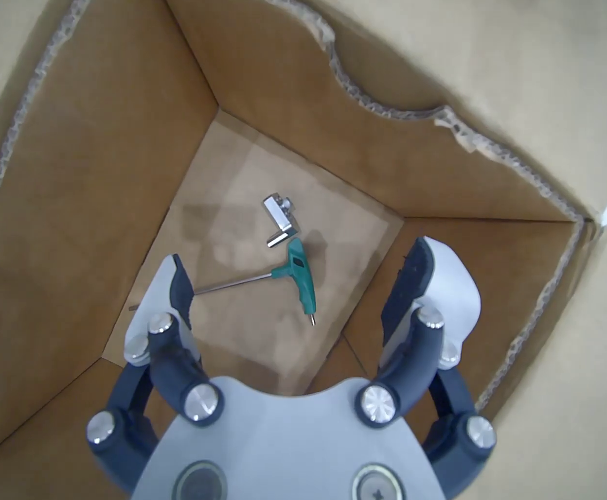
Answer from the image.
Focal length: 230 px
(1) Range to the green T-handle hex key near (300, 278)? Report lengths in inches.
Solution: 8.8 in.
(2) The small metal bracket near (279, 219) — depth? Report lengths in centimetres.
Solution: 21.9 cm.
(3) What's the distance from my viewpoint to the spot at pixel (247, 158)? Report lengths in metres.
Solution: 0.216 m.
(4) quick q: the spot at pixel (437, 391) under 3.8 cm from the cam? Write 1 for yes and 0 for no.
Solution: 0
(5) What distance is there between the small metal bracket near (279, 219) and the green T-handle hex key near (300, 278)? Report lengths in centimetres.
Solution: 5.9 cm.
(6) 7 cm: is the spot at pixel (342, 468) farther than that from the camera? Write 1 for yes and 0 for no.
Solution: 0
